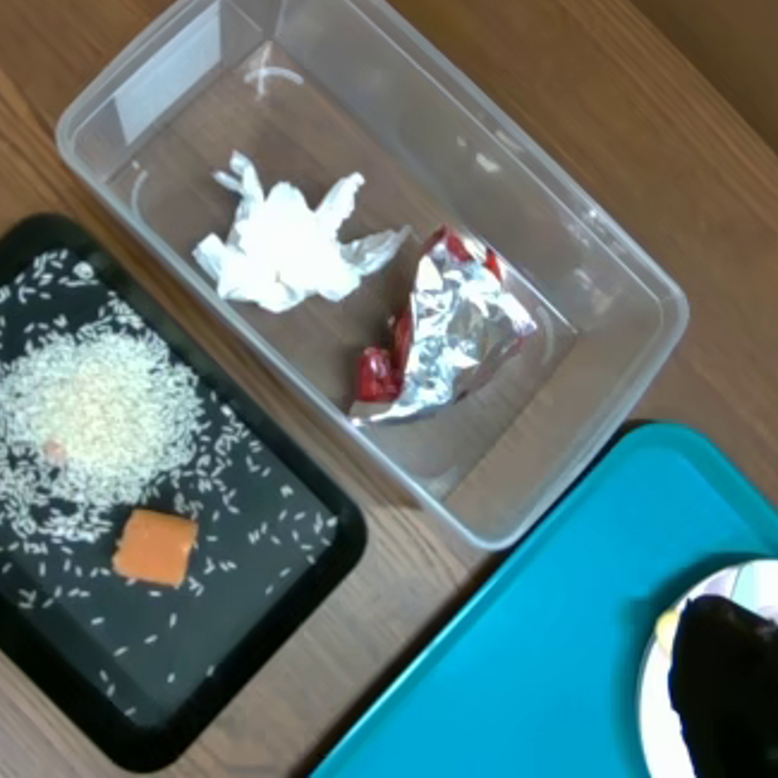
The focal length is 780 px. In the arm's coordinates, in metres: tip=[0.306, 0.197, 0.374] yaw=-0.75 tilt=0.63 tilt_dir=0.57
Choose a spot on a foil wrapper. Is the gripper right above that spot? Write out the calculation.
Foil wrapper: at (460, 326)
Going straight down, the gripper lands at: (190, 501)
Gap right in the picture ≈ 0.149 m
Gap up in the picture ≈ 0.100 m
Picture right, in the arm's axes = (cos(yaw), sin(yaw)) = (cos(-0.75), sin(-0.75)) = (0.732, -0.682)
Picture up, in the arm's axes = (-sin(yaw), cos(yaw)) = (0.682, 0.732)
Move = gap right · picture right + gap up · picture up = 0.149 · (0.732, -0.682) + 0.100 · (0.682, 0.732) = (0.177, -0.028) m
New position = tip + move = (0.306, 0.197) + (0.177, -0.028) = (0.483, 0.169) m
Length of the move = √(0.177² + (-0.028)²) = 0.179 m
Lined up (within 0.02 m)? 0.179 ≥ 0.02, so no
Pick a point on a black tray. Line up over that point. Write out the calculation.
Black tray: at (142, 685)
Going straight down, the gripper lands at: (190, 501)
Gap right in the picture ≈ -0.024 m
Gap up in the picture ≈ -0.105 m
Picture right, in the arm's axes = (cos(yaw), sin(yaw)) = (cos(-0.75), sin(-0.75)) = (0.732, -0.682)
Picture up, in the arm's axes = (-sin(yaw), cos(yaw)) = (0.682, 0.732)
Move = gap right · picture right + gap up · picture up = -0.024 · (0.732, -0.682) + (-0.105) · (0.682, 0.732) = (-0.089, -0.060) m
New position = tip + move = (0.306, 0.197) + (-0.089, -0.060) = (0.217, 0.137) m
Length of the move = √((-0.089)² + (-0.060)²) = 0.107 m
Lined up before moving (within 0.02 m)? 0.107 ≥ 0.02, so no
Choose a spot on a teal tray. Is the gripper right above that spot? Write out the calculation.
Teal tray: at (508, 704)
Going straight down, the gripper lands at: (190, 501)
Gap right in the picture ≈ 0.195 m
Gap up in the picture ≈ -0.123 m
Picture right, in the arm's axes = (cos(yaw), sin(yaw)) = (cos(-0.75), sin(-0.75)) = (0.732, -0.682)
Picture up, in the arm's axes = (-sin(yaw), cos(yaw)) = (0.682, 0.732)
Move = gap right · picture right + gap up · picture up = 0.195 · (0.732, -0.682) + (-0.123) · (0.682, 0.732) = (0.059, -0.223) m
New position = tip + move = (0.306, 0.197) + (0.059, -0.223) = (0.365, -0.026) m
Length of the move = √(0.059² + (-0.223)²) = 0.231 m
Lined up (within 0.02 m)? 0.231 ≥ 0.02, so no
